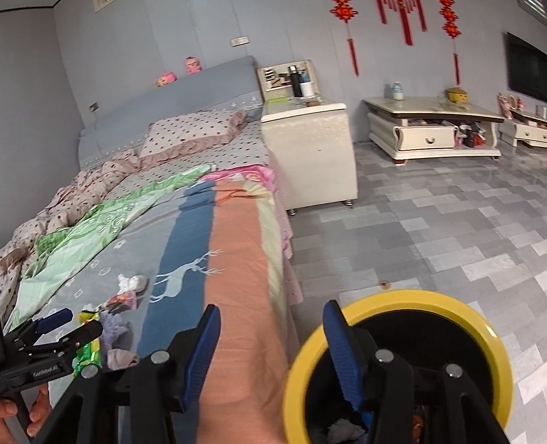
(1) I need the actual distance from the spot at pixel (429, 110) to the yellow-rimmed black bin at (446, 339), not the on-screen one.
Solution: 196 cm.
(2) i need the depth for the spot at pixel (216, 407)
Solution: 23 cm.
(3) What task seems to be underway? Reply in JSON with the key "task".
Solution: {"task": "moving small cloth items between the bed and a bin"}
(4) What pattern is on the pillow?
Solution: small dark dots
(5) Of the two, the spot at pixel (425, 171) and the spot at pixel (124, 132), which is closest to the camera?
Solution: The spot at pixel (425, 171).
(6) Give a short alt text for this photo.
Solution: Gripper arms reach toward a bed with small cloth items on it and a round bin beside it in a grey-walled bedroom.
